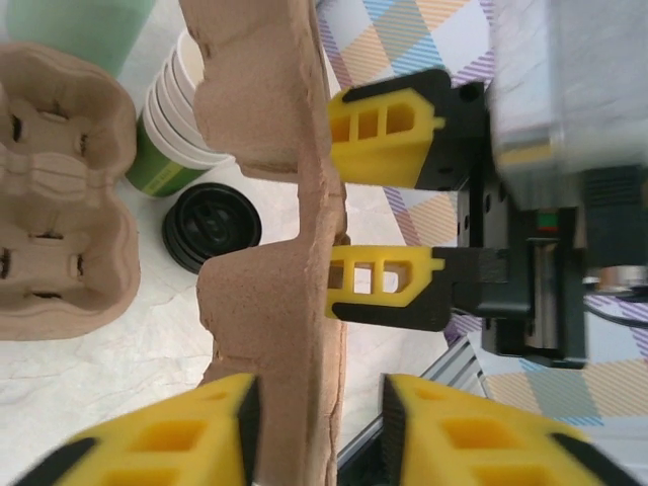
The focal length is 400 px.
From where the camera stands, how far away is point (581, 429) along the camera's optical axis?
25.28 inches

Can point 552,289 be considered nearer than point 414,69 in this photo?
Yes

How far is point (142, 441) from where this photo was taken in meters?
0.07

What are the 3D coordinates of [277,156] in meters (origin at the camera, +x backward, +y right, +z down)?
(-0.124, -0.013, -0.027)

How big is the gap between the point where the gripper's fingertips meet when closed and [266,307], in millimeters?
29

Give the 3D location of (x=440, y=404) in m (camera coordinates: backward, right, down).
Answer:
(-0.073, 0.023, 0.030)

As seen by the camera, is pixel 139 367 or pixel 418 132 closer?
pixel 418 132

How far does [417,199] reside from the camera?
76.9cm

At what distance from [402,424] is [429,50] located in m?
0.75

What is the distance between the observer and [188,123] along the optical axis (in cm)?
30.2

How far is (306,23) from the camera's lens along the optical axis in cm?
10.7

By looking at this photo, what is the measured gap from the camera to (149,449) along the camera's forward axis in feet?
0.23

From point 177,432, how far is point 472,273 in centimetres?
8.8

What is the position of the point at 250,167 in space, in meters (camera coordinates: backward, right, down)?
(-0.141, -0.024, -0.027)

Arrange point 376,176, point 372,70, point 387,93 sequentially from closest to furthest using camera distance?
1. point 387,93
2. point 376,176
3. point 372,70

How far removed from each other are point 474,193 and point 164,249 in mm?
331

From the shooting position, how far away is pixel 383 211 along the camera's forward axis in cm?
70.1

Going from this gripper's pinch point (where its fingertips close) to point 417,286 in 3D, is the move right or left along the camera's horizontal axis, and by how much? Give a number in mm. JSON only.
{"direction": "right", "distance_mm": 30}

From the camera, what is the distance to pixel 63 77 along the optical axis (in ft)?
1.00

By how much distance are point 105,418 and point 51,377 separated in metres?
0.05

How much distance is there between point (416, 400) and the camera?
0.246ft

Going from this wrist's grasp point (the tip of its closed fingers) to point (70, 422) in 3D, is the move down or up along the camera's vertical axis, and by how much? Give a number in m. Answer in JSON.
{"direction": "down", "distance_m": 0.104}

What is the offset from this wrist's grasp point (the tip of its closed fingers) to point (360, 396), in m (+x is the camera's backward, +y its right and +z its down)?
(-0.428, 0.055, 0.165)

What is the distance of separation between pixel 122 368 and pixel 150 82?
31.9 centimetres

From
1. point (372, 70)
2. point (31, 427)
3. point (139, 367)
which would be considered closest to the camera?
point (31, 427)

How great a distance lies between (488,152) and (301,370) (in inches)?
3.81

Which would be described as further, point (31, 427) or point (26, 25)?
point (26, 25)
